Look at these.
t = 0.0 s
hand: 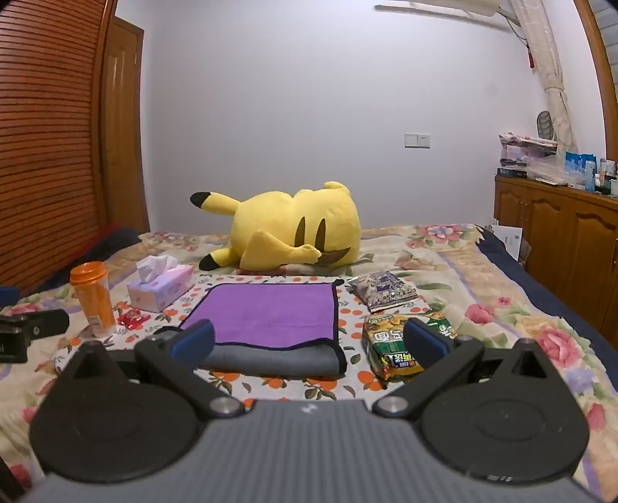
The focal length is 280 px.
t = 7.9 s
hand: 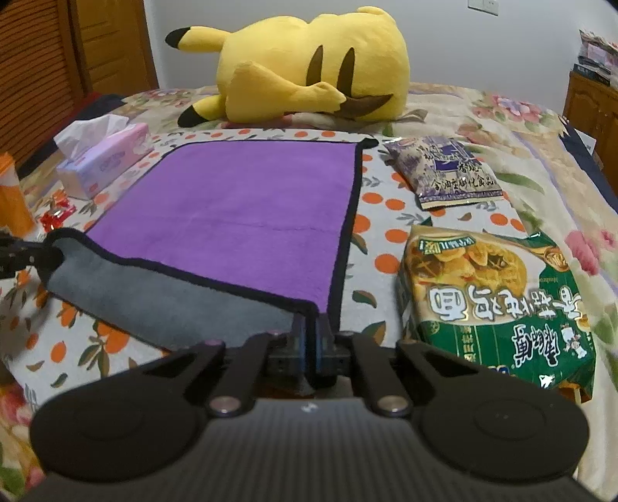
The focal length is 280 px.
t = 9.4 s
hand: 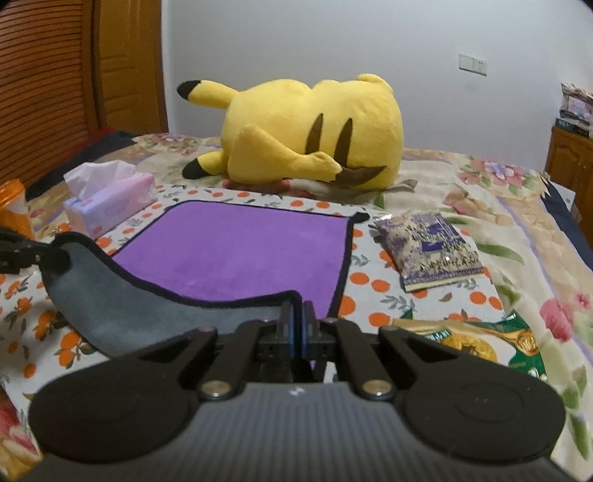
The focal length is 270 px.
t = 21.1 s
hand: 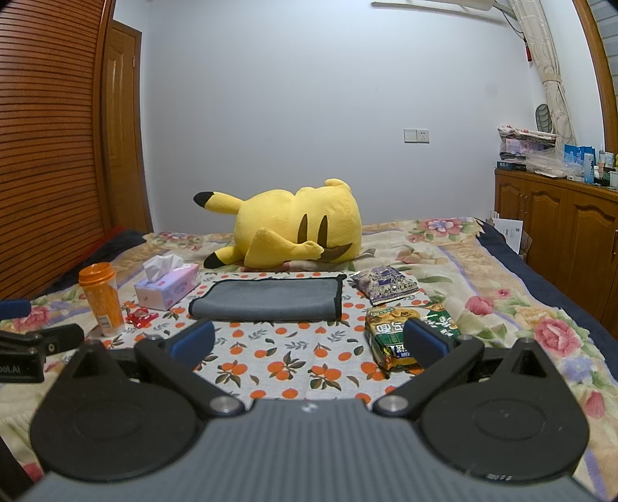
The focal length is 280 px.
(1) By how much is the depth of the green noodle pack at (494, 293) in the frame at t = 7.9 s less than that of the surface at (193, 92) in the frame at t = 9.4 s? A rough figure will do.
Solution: 0.4 m.
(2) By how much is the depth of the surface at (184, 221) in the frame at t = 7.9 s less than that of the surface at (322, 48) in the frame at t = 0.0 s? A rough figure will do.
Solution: 1.3 m.
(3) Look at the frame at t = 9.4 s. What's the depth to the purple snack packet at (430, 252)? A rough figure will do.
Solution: 0.3 m.
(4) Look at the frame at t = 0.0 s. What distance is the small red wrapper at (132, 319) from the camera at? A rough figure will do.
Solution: 0.5 m.
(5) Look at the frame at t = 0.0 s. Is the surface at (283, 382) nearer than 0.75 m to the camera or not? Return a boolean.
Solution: True
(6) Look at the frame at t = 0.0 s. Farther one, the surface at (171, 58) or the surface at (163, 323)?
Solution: The surface at (171, 58).
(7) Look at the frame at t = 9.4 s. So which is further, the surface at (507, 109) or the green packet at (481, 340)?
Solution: The surface at (507, 109).
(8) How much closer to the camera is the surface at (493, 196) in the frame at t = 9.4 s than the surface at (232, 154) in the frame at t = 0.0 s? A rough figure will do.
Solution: 1.2 m.
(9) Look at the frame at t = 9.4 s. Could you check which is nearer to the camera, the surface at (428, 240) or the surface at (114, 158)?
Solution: The surface at (428, 240).
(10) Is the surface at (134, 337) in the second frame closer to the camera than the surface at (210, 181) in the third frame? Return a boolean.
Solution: True
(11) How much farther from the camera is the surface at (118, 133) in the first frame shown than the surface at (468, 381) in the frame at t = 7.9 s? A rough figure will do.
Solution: 1.5 m.
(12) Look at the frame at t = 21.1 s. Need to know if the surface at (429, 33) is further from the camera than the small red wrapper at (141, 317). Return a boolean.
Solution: True
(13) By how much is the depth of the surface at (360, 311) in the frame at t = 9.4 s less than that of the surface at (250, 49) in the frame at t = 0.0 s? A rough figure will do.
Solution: 1.3 m.
